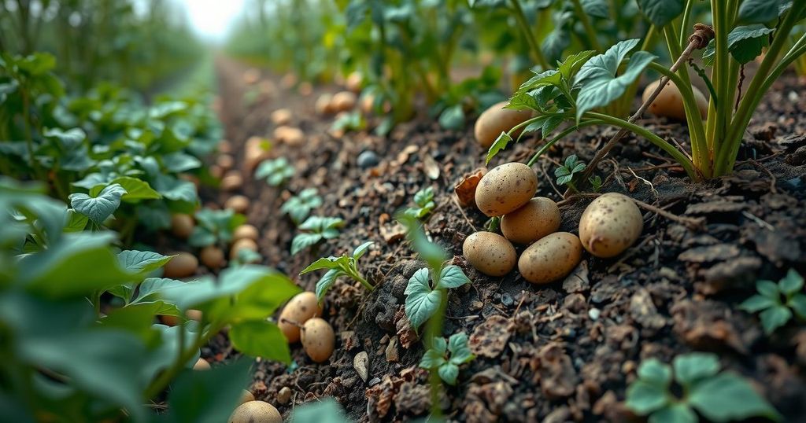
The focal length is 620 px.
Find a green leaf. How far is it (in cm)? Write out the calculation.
Pixel: (730, 399)
Edges: (689, 391), (780, 416)
Size in pixels = sqrt((780 - 689)**2 + (416 - 391)**2) = 94 px
Actual size ~ 7.5 cm
Distance = focal length * actual size / size in pixels = 620 * 7.5 / 94 = 49.5 cm
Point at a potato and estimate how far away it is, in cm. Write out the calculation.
Pixel: (610, 225)
Edges: (586, 249), (633, 201)
Size in pixels = sqrt((633 - 586)**2 + (249 - 201)**2) = 67 px
Actual size ~ 7.0 cm
Distance = focal length * actual size / size in pixels = 620 * 7.0 / 67 = 64.8 cm
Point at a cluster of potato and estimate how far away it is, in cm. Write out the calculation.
Pixel: (542, 227)
Edges: (470, 235), (639, 232)
Size in pixels = sqrt((639 - 470)**2 + (235 - 232)**2) = 169 px
Actual size ~ 19.7 cm
Distance = focal length * actual size / size in pixels = 620 * 19.7 / 169 = 72.3 cm
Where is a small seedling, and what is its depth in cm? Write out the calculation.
Pixel: (696, 392)
Edges: (631, 384), (779, 415)
Size in pixels = sqrt((779 - 631)**2 + (415 - 384)**2) = 151 px
Actual size ~ 12.5 cm
Distance = focal length * actual size / size in pixels = 620 * 12.5 / 151 = 51.3 cm
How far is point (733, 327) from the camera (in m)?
0.558
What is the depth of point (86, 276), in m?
0.455
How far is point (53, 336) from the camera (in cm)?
42.9
